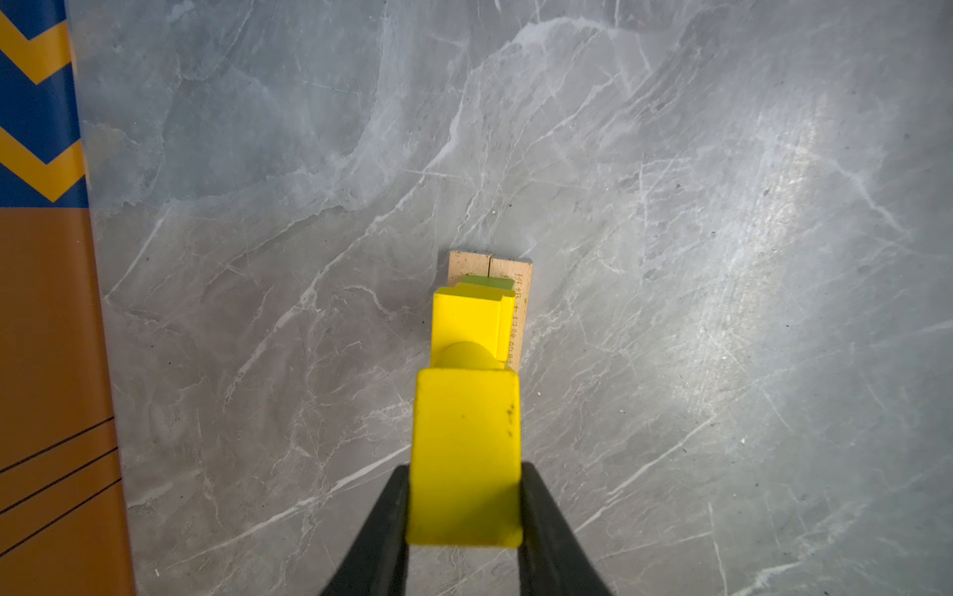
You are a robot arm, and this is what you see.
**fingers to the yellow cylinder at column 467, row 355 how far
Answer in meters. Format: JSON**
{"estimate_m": 0.045}

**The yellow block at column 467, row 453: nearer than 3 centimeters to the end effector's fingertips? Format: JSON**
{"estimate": true}

